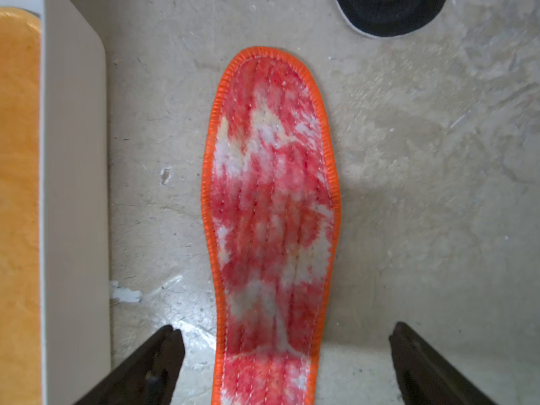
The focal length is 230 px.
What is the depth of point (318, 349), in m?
0.12
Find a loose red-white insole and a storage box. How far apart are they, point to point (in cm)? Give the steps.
Loose red-white insole: pixel (272, 213), depth ≈ 12.3 cm
Storage box: pixel (75, 178), depth ≈ 10.9 cm
Offset across the image ≈ 9.4 cm
Depth offset = 12.3 − 10.9 = 1.4 cm
Distance = √(offset across the image² + depth offset²) = √(9.4² + 1.4²) = 9.5 cm
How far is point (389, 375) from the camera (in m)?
0.13
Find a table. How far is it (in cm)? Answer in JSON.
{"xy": [454, 178], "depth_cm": 12.6}
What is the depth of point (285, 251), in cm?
12.3
